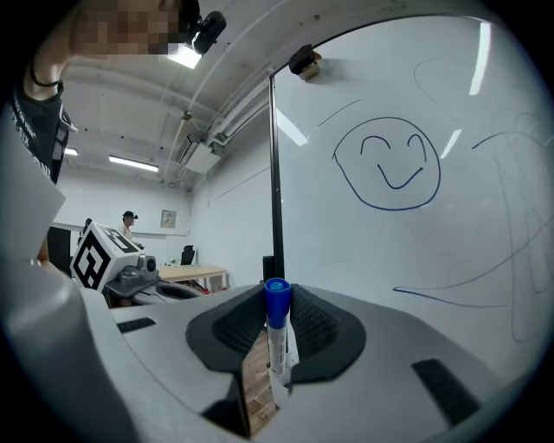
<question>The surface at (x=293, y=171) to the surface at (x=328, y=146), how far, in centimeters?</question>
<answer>about 6.8 centimeters</answer>
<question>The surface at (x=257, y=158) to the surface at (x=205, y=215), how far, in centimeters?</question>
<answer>about 204.5 centimeters</answer>
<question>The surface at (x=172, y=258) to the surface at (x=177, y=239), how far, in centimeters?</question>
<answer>about 64.9 centimeters</answer>
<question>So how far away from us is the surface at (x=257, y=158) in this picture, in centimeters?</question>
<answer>about 185.8 centimeters</answer>
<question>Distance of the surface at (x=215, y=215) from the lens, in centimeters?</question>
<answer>about 259.2 centimeters</answer>
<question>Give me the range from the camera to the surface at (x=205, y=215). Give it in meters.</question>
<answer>about 2.996 meters</answer>
